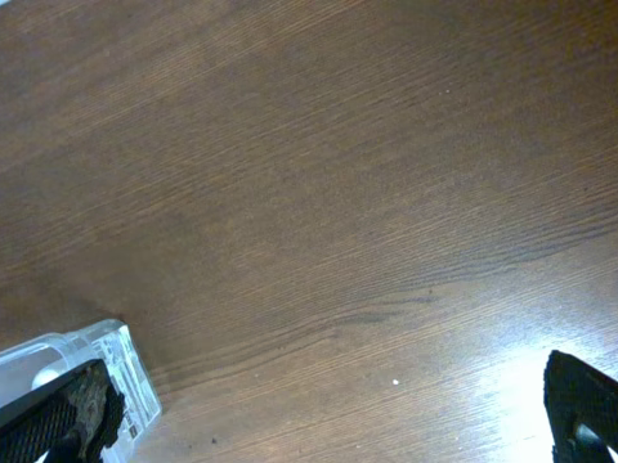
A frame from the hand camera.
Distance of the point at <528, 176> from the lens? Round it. ~37 centimeters
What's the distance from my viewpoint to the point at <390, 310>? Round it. ~39 centimeters
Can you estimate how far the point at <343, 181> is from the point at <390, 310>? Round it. ~13 centimeters
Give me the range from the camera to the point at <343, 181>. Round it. ~38 centimeters
